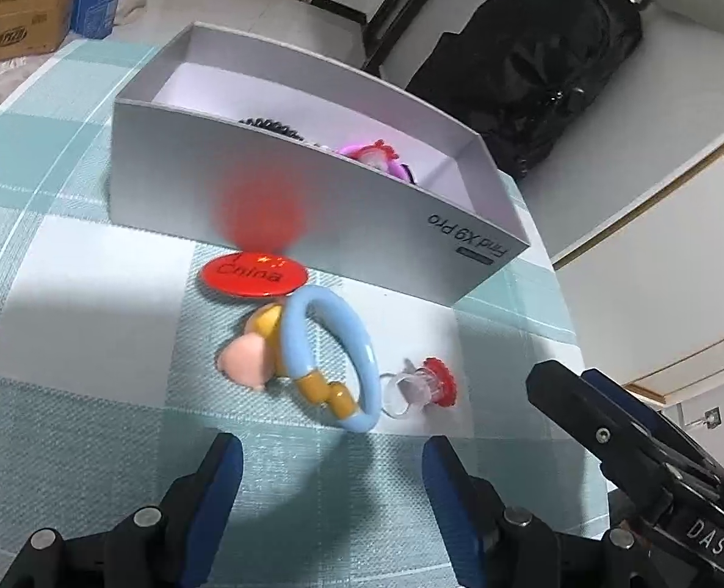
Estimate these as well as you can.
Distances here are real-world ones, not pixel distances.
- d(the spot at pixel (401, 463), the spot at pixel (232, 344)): 84 mm
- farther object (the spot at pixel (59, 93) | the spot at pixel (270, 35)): the spot at pixel (270, 35)
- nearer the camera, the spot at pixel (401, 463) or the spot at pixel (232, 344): the spot at pixel (232, 344)
